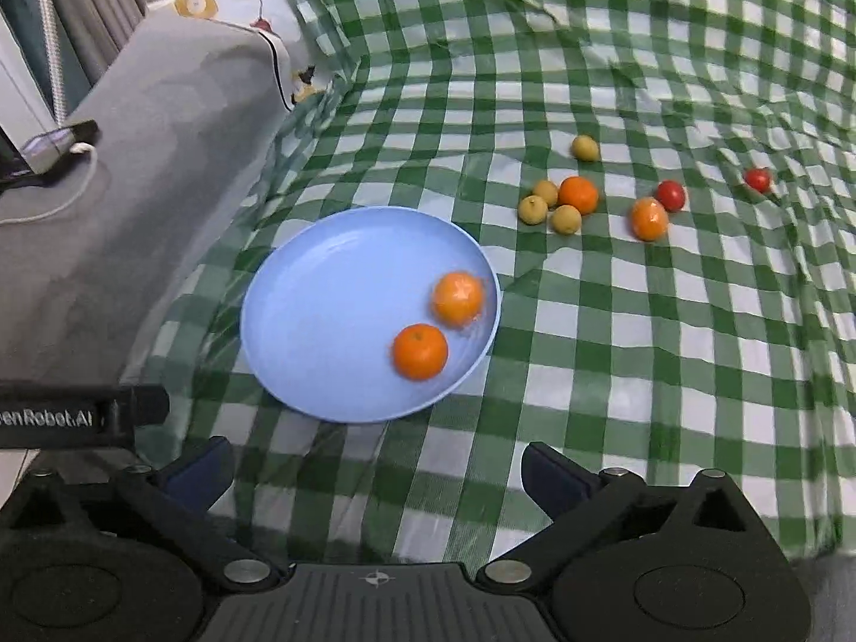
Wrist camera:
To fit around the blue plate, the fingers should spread 0.20 meters.
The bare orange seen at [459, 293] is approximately 0.04 meters in width.
